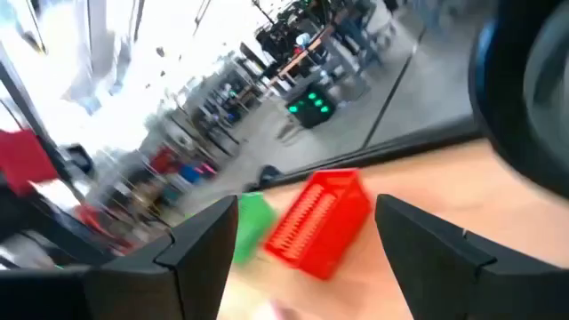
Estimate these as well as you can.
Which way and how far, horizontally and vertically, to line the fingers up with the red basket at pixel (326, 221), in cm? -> right 4.2 and down 14.0
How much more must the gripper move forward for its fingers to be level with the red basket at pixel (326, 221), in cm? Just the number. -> 20.5
